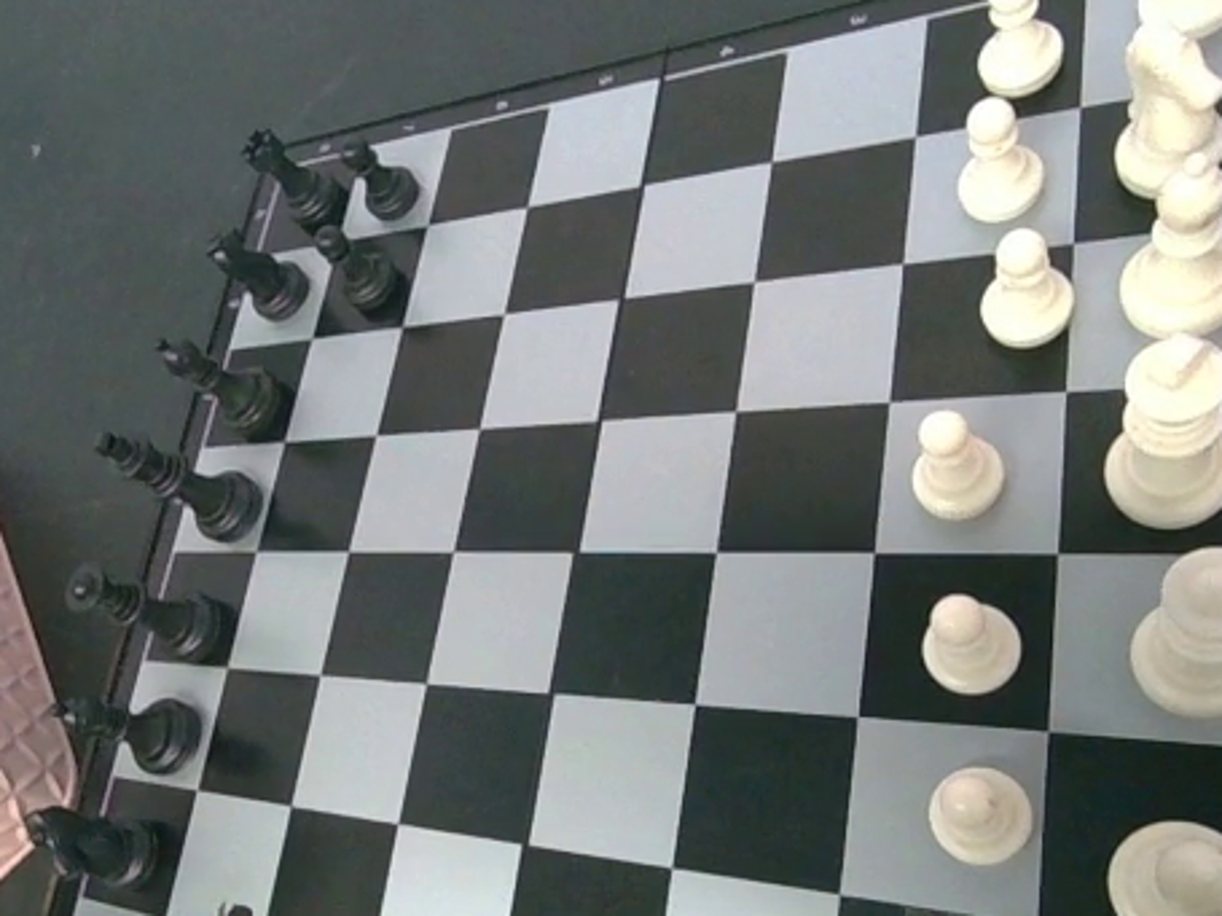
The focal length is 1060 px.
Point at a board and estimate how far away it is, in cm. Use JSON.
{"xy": [586, 740], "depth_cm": 21.4}
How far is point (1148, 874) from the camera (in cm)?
15.4
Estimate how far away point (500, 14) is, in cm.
32.3
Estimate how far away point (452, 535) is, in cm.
24.7
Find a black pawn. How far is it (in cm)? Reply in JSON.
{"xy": [388, 189], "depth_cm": 28.5}
